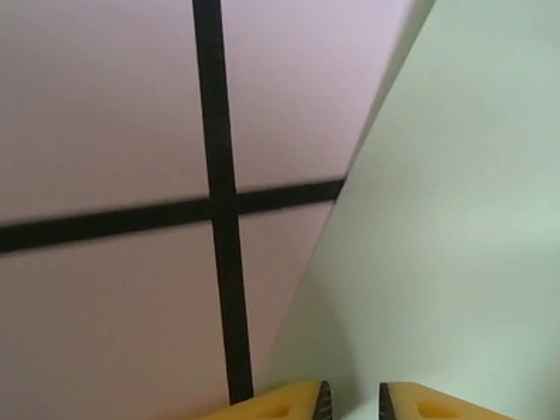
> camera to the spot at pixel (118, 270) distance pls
Around 0.078 meters.
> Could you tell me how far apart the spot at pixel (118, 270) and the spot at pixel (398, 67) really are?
Around 0.054 meters.
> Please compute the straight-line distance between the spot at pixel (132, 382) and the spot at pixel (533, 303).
Around 0.083 meters.
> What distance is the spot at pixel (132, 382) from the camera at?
Around 0.082 meters.
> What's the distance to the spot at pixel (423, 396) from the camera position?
Around 0.082 meters.
